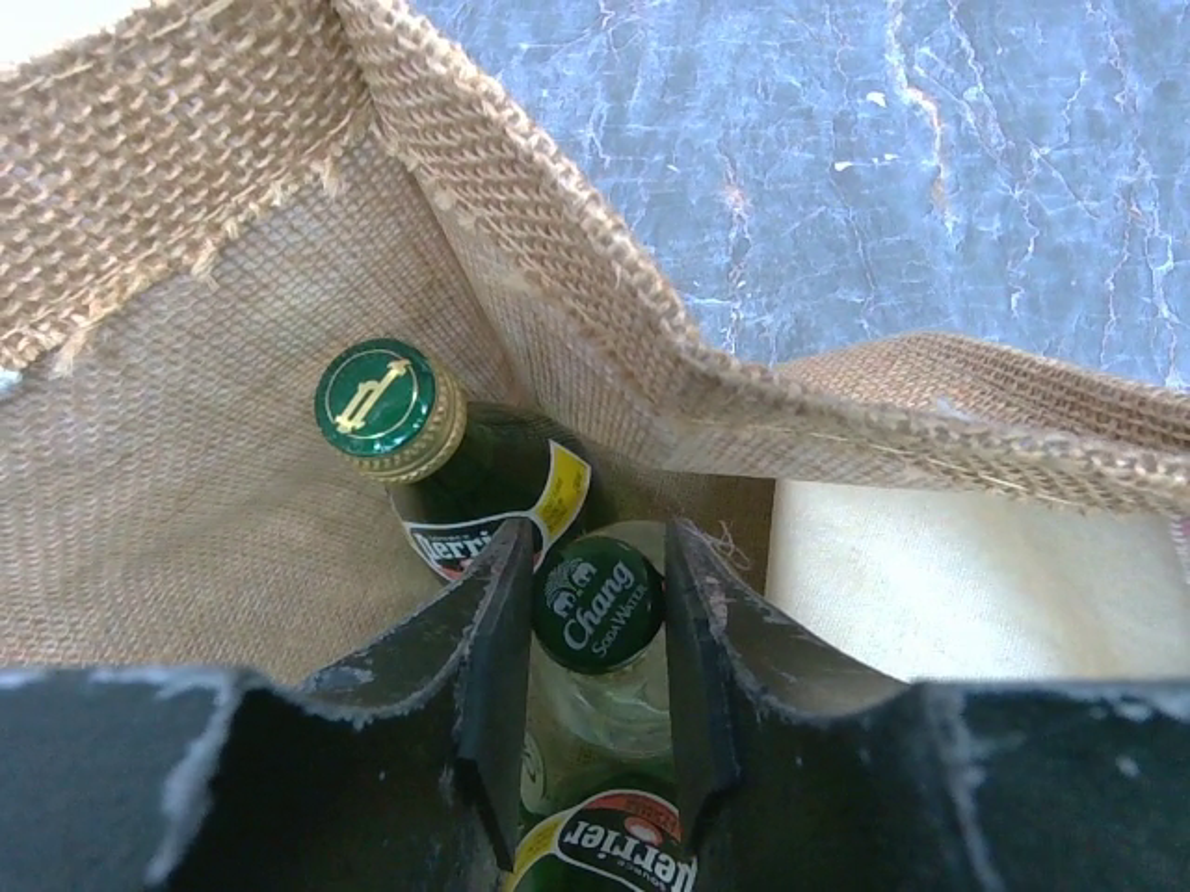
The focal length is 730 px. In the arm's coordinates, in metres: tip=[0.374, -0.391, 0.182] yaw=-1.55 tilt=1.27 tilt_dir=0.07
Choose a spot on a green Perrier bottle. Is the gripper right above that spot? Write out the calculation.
Green Perrier bottle: at (395, 413)
Spot straight below the gripper: (659, 637)
Gap right in the picture ≈ -0.032 m
Gap up in the picture ≈ 0.017 m
Picture right, in the arm's axes = (cos(yaw), sin(yaw)) = (cos(-1.55), sin(-1.55)) = (0.021, -1.000)
Picture up, in the arm's axes = (-sin(yaw), cos(yaw)) = (1.000, 0.021)
Move = gap right × picture right + gap up × picture up = -0.032 × (0.021, -1.000) + 0.017 × (1.000, 0.021) = (0.016, 0.032) m
New position = tip + move = (0.374, -0.391) + (0.016, 0.032) = (0.390, -0.359) m
Length of the move = √(0.016² + 0.032²) = 0.036 m
Lined up (within 0.02 m)? 0.036 ≥ 0.02, so no
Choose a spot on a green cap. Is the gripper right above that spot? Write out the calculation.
Green cap: at (599, 599)
Spot straight below the gripper: (659, 637)
Gap right in the picture ≈ 0.004 m
Gap up in the picture ≈ -0.015 m (as if seen from straight overhead; perspective puts the point's pixel above the landing spot)
Picture right, in the arm's axes = (cos(yaw), sin(yaw)) = (cos(-1.55), sin(-1.55)) = (0.021, -1.000)
Picture up, in the arm's axes = (-sin(yaw), cos(yaw)) = (1.000, 0.021)
Move = gap right × picture right + gap up × picture up = 0.004 × (0.021, -1.000) + (-0.015) × (1.000, 0.021) = (-0.015, -0.004) m
New position = tip + move = (0.374, -0.391) + (-0.015, -0.004) = (0.359, -0.395) m
Length of the move = √((-0.015)² + (-0.004)²) = 0.016 m
Lined up (within 0.02 m)? 0.016 < 0.02, so yes
